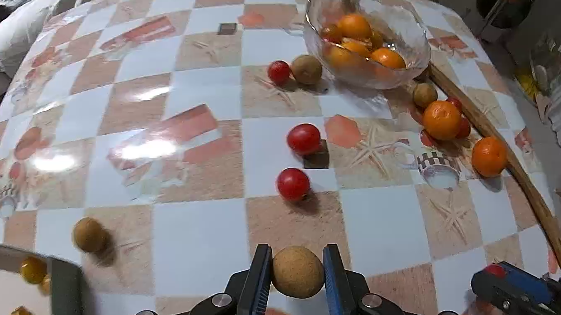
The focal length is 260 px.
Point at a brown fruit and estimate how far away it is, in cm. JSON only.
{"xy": [305, 67], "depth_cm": 19.8}
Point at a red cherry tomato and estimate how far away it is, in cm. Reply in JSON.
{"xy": [291, 180], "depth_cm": 16.1}
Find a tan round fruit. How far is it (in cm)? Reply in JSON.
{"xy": [425, 94], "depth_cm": 20.9}
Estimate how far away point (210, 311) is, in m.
0.067
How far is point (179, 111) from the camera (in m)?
0.189
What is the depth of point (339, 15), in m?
0.233
